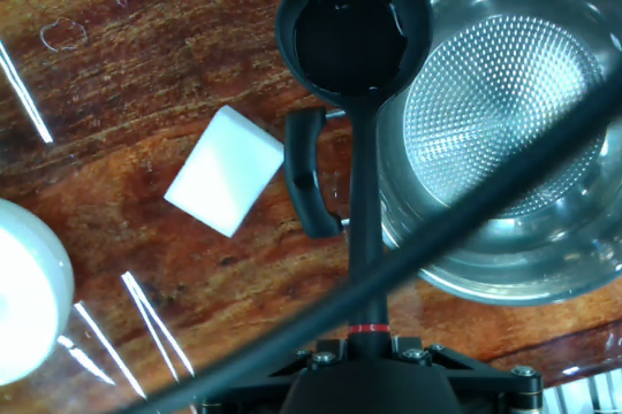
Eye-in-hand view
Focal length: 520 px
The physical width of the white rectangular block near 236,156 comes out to 67 mm.
